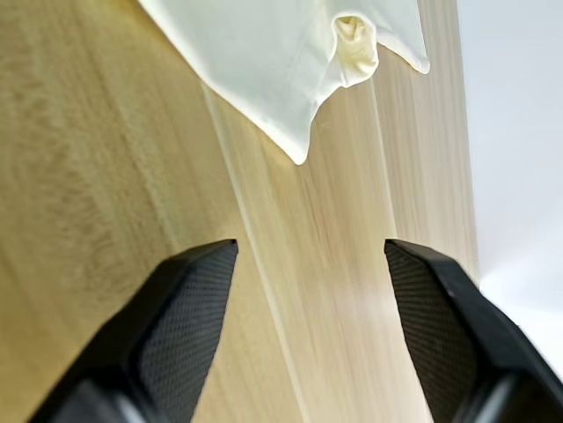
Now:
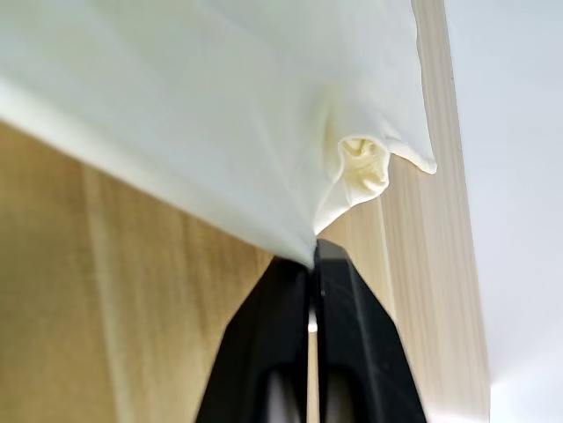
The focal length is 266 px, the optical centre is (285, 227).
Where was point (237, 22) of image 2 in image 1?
out of view
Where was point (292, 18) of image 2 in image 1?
out of view
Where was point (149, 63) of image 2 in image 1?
out of view
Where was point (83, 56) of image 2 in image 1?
out of view
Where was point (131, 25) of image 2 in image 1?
out of view
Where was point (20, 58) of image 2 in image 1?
out of view
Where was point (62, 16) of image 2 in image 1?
out of view
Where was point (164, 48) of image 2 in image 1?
out of view
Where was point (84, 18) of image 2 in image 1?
out of view
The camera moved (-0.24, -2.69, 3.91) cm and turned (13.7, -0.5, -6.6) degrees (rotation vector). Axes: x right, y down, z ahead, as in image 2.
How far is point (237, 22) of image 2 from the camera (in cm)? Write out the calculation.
Same point in image 1: out of view, so can't triangulate
Depth: about 11.0 cm
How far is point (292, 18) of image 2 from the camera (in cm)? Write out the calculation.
Same point in image 1: out of view, so can't triangulate
Depth: about 13.3 cm
